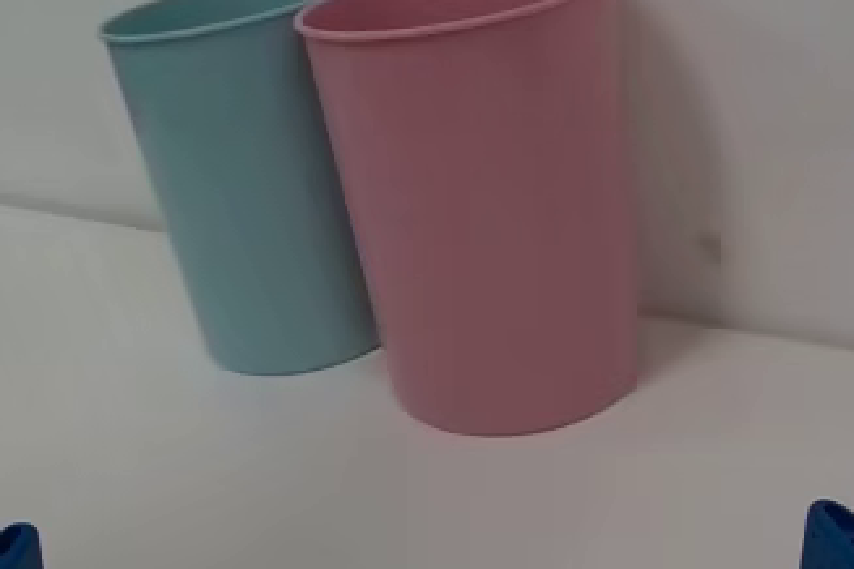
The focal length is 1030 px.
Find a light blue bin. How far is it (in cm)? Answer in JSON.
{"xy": [225, 116], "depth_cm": 57.6}
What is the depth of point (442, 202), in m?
0.49
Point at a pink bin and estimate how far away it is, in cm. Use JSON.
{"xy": [481, 155], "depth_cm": 47.6}
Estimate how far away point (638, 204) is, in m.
0.60
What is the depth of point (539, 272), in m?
0.50
